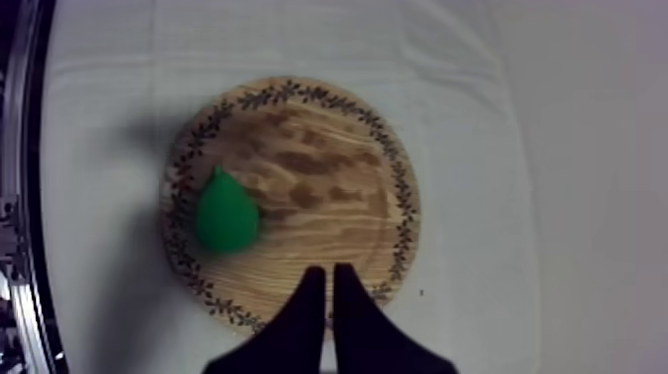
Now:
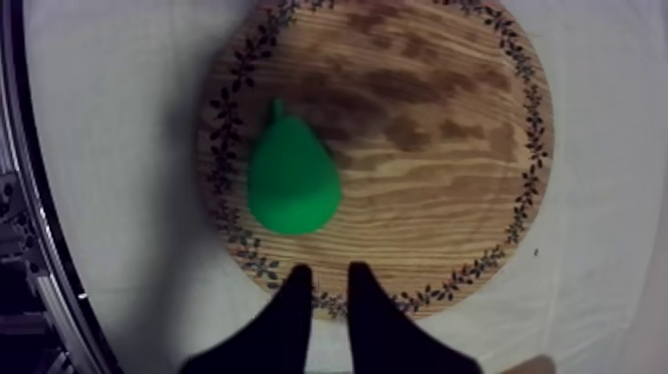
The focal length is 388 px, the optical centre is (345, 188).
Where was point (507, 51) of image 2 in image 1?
[376, 138]
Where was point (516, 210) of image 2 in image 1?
[395, 254]
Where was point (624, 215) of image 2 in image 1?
[501, 264]
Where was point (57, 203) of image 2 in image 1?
[47, 225]
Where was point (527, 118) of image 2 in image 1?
[395, 185]
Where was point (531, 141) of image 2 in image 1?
[400, 202]
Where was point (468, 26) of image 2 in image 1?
[347, 122]
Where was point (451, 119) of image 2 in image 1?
[338, 186]
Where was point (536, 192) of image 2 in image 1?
[410, 240]
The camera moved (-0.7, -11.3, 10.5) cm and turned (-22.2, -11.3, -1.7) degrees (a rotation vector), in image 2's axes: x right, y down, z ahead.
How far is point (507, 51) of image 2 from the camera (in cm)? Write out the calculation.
Same point in image 1: (376, 138)
Lens distortion: too large to triangulate
Estimated depth ≈ 28.9 cm
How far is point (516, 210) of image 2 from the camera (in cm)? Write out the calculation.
Same point in image 1: (395, 254)
Lens distortion: too large to triangulate
Estimated depth ≈ 33.0 cm
